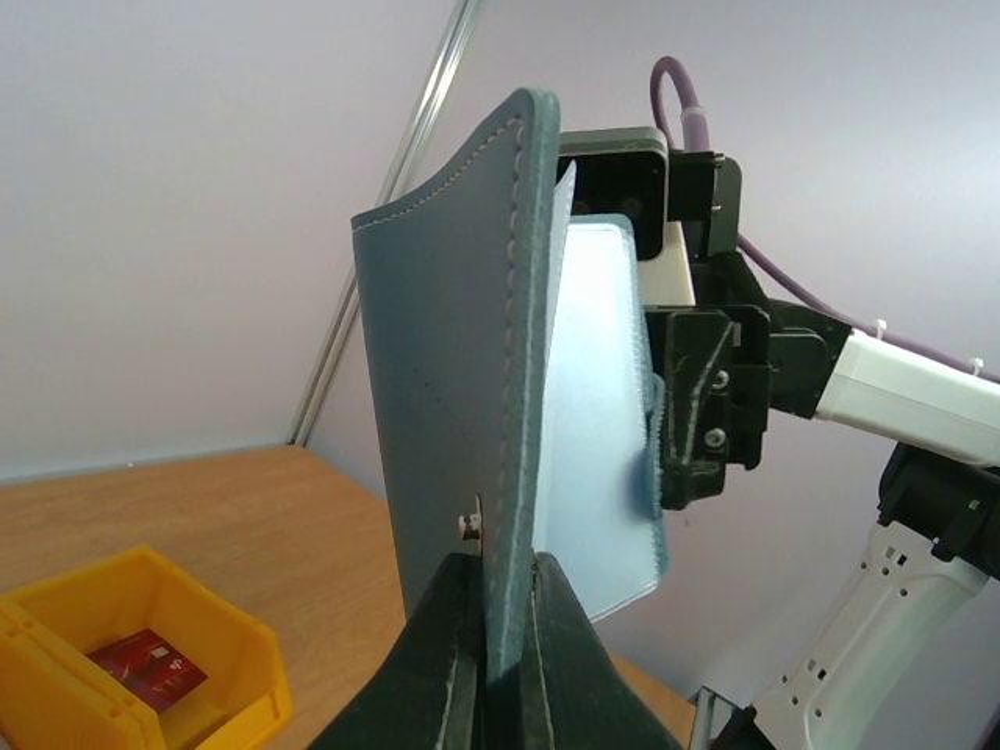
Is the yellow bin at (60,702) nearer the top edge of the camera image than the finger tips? No.
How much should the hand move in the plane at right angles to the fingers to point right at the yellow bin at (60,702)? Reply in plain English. 25.7 cm to the left and 25.6 cm down to line up with the yellow bin at (60,702).
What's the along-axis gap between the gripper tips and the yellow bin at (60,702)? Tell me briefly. Something like 15.8 cm.
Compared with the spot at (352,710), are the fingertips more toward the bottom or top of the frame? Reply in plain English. The fingertips are nearer the top of the frame than the spot at (352,710).
